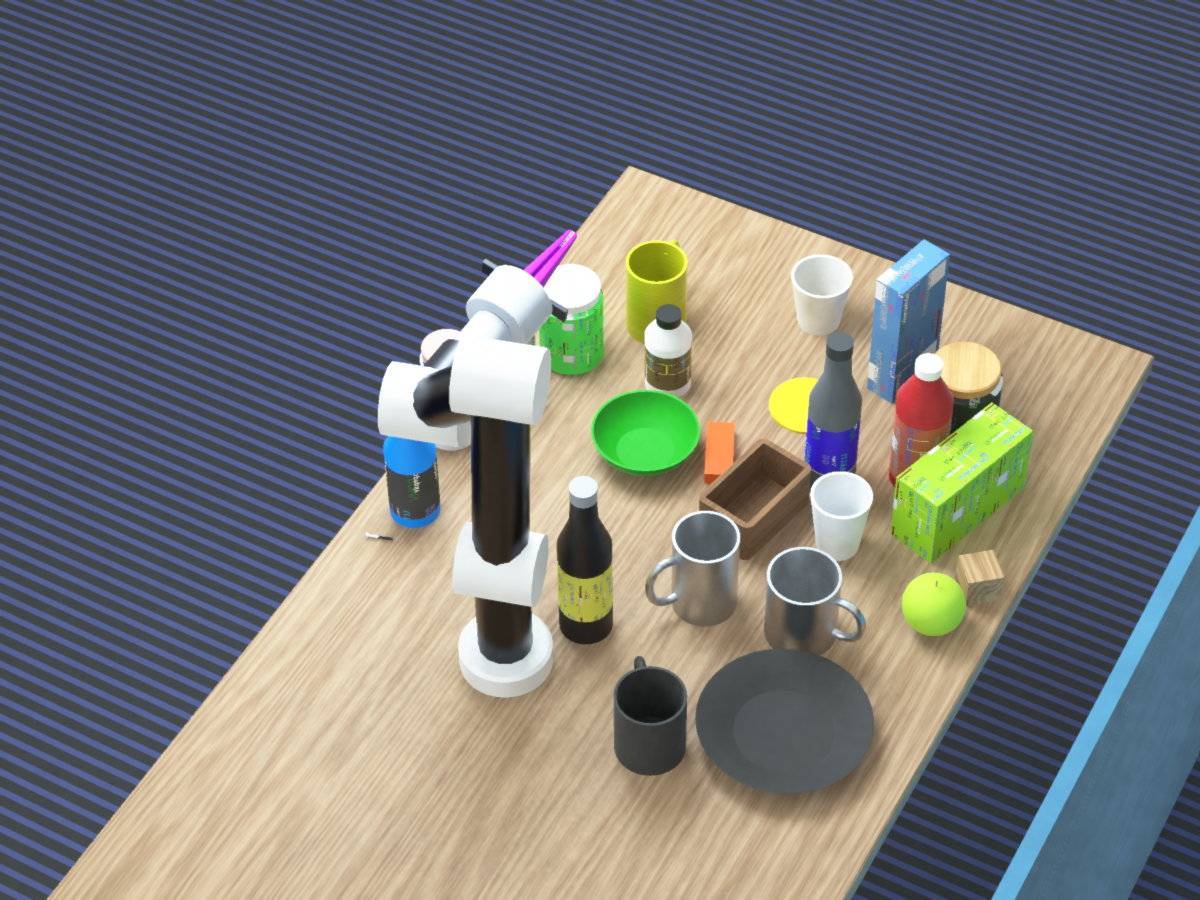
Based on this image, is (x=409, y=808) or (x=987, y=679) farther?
(x=987, y=679)

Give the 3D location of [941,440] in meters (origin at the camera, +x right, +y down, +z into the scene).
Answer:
(0.386, -0.011, 3.109)

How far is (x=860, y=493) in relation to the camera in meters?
3.085

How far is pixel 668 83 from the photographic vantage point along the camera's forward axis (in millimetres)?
4765

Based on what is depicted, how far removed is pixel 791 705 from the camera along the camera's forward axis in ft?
9.742

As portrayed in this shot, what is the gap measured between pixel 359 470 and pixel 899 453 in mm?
1261

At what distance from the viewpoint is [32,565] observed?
405.9cm

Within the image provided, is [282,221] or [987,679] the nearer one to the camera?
[987,679]

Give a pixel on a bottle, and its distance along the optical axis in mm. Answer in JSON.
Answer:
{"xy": [834, 413], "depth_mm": 3063}

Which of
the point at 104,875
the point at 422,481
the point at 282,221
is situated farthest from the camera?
the point at 282,221

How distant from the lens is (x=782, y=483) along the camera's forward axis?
317.5 cm

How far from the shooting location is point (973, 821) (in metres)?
3.742

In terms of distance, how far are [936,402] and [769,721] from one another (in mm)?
411

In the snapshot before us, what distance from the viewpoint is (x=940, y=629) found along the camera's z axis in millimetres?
3001

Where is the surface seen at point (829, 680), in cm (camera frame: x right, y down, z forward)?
(24.9, 25.0, 297.6)

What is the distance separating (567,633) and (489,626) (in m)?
0.132

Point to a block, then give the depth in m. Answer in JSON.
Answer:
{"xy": [718, 449], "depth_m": 3.199}

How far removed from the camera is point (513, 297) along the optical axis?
2902 mm

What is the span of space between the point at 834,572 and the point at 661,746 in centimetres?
28.4
